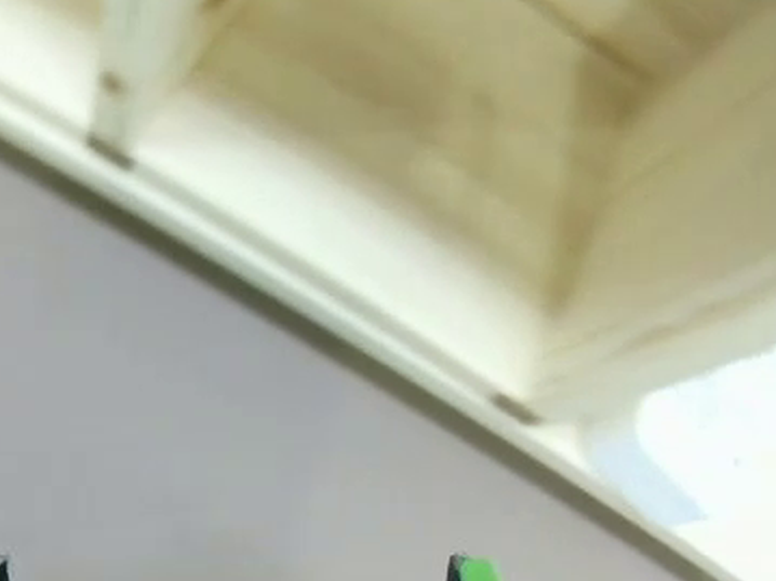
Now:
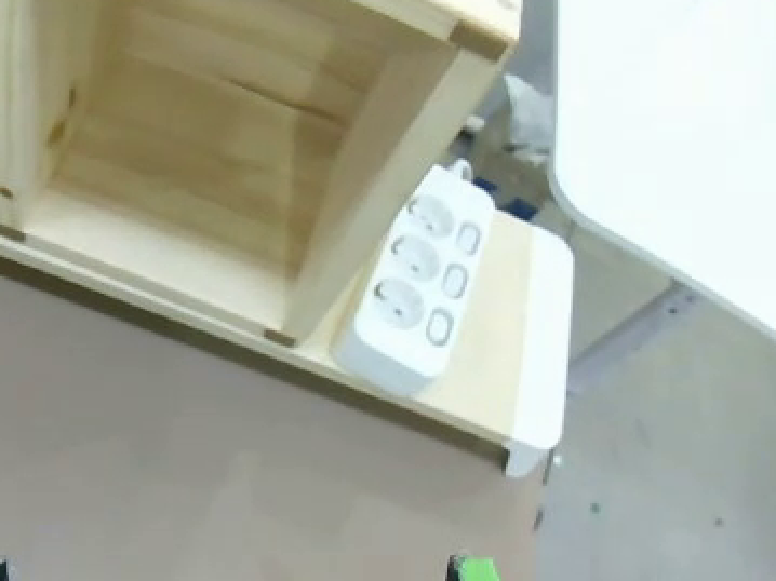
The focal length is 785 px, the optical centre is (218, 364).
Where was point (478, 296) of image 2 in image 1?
[763, 378]
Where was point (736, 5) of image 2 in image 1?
out of view
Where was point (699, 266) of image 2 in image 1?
out of view
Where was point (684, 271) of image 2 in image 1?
out of view
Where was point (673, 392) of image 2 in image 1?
out of view
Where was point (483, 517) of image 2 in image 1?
out of view
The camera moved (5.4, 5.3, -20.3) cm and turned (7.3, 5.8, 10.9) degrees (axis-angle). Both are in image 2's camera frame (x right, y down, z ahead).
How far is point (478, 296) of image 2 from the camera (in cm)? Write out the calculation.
In image 1: (763, 378)
Lens distortion: too large to triangulate
Depth by eye ~ 57.4 cm
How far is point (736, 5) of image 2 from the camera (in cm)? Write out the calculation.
In image 1: out of view, so can't triangulate
Depth by eye ~ 107.2 cm
